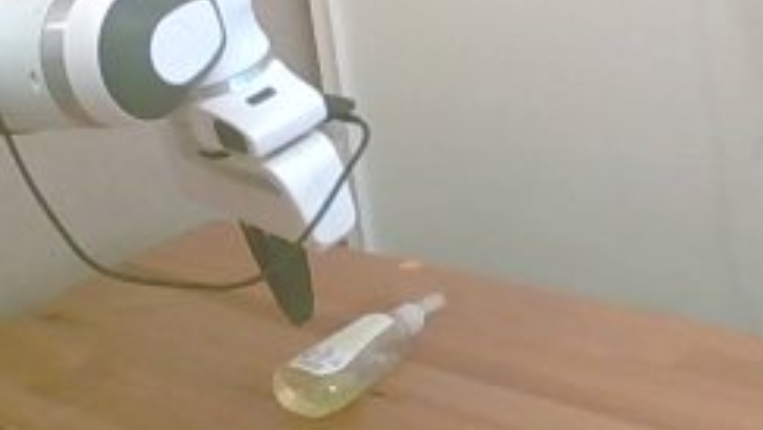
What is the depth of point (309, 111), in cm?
83.8
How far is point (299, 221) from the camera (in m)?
0.85
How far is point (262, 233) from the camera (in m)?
0.93
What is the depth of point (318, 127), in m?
0.85
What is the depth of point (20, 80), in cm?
77.7
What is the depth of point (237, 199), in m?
0.92
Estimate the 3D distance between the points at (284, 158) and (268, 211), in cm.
6.8
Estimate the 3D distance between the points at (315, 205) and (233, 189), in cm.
10.1
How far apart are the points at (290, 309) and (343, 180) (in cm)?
15.6
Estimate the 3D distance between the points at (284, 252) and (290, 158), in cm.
12.0
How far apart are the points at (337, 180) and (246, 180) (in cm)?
8.0
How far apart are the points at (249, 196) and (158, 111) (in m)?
0.15
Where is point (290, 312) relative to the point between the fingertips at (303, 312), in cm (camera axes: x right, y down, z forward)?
-0.9, -0.2, -1.0
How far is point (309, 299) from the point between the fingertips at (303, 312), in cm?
1.6
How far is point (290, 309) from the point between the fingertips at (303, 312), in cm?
1.7
